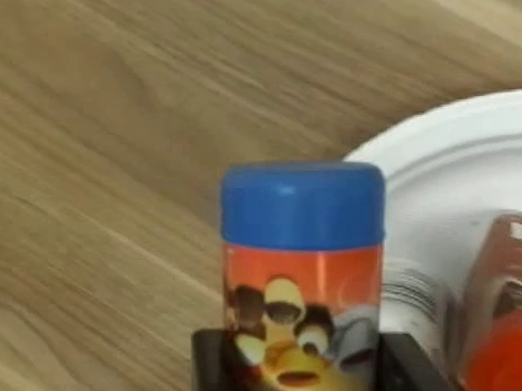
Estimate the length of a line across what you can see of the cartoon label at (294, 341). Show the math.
Physical size ≈ 2.8 cm
Endpoints: (234, 341), (375, 343)
Apparent size = √((375 - 234)² + (343 - 341)²) = 141 px
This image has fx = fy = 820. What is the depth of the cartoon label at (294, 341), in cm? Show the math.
Distance from the camera = focal length × physical size / apparent size = 820 × 2.8 / 141 = 16.3 cm
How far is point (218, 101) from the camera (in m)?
0.35
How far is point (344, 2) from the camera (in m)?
0.32
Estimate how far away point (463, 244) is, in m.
0.33
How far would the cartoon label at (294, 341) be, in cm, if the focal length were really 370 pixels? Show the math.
Distance from the camera = focal length × physical size / apparent size = 370 × 2.8 / 141 = 7.3 cm
